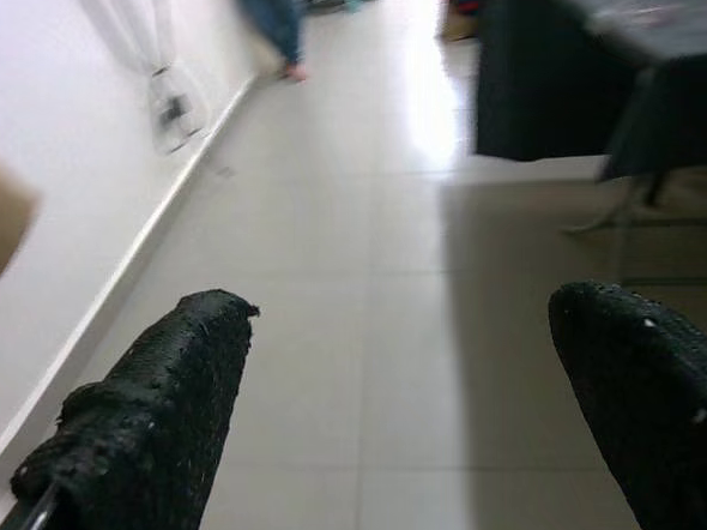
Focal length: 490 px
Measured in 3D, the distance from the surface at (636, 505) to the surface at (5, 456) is 49.8 inches.
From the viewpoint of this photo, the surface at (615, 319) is 3.1 inches away.
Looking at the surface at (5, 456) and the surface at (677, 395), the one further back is the surface at (5, 456).
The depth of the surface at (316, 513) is 36.6 inches.
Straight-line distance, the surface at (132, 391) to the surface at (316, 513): 38.6 inches.
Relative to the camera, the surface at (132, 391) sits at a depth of 2.5 inches.
